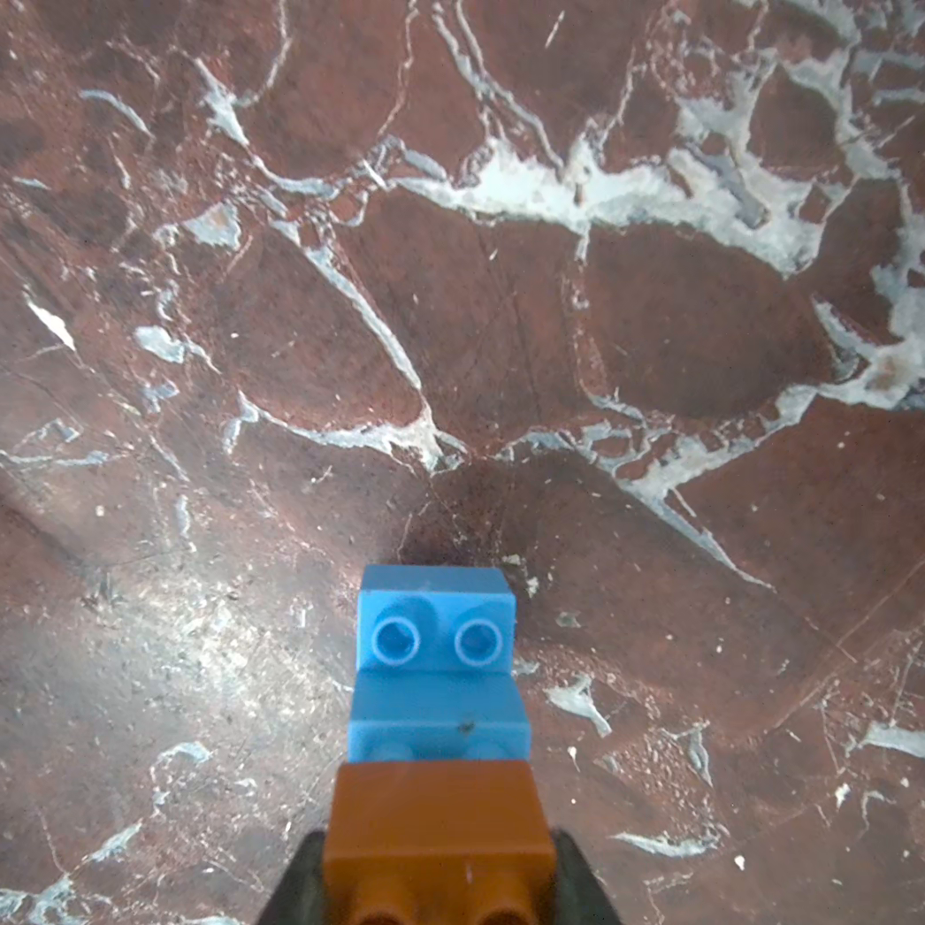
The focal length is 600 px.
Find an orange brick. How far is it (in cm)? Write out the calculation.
Location: (439, 845)
Edges: (328, 912), (550, 907)
Span in the image = √((550 - 328)² + (912 - 907)²) = 222 px
Physical span ≈ 3.0 cm
Depth = focal length · physical span / span in the image = 600 · 3.0 / 222 = 8.1 cm
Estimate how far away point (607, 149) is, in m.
0.151
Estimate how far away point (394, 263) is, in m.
0.156
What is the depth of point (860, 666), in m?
0.191
